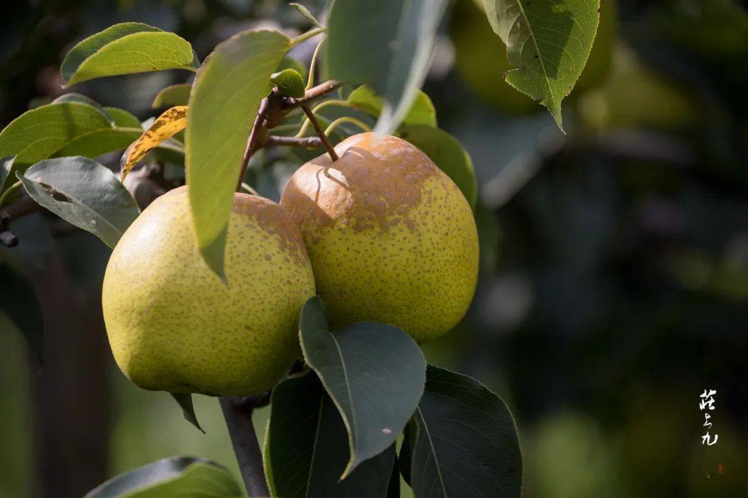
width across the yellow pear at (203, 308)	8.0 cm
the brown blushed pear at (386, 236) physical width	8.6 cm
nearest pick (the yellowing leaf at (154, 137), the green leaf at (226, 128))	the green leaf
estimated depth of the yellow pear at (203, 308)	50.7 cm
